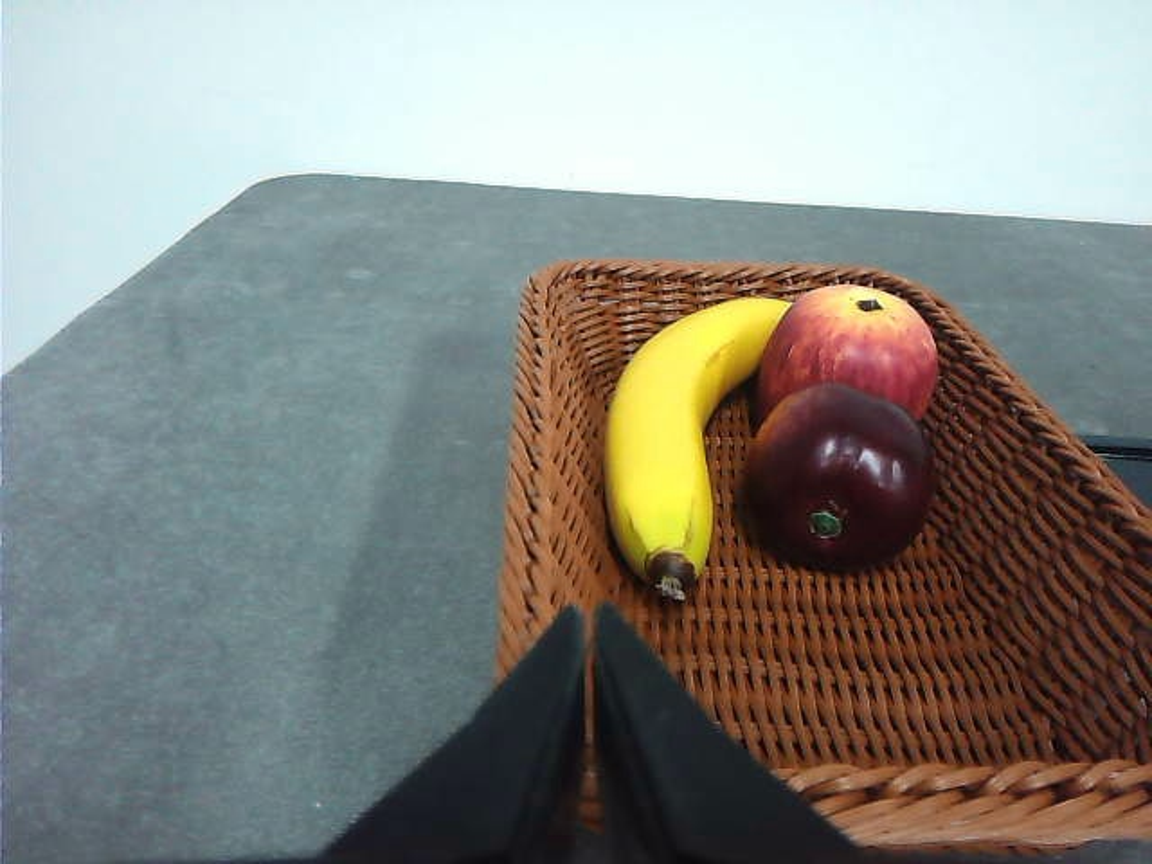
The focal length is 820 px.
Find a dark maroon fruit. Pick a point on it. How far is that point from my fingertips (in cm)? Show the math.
Where the fingertips would meet: pixel (596, 629), depth ≈ 12.3 cm
Dark maroon fruit: pixel (837, 481), depth ≈ 27.0 cm
Ahead = object depth - fingertip depth = 27.0 - 12.3 = 14.7 cm
Right of the fingertips ≈ 8.1 cm
Down from the fingertips ≈ -1.4 cm
Distance = √(ahead² + right² + down²) = √(14.7² + 8.1² + (-1.4)²) = 16.8 cm
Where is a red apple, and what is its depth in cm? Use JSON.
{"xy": [857, 337], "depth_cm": 31.5}
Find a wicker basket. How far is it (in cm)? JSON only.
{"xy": [949, 693], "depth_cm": 25.2}
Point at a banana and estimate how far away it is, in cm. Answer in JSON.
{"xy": [674, 382], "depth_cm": 31.9}
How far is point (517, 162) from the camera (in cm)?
68.0
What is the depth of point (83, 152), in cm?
67.1
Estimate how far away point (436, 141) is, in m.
0.670
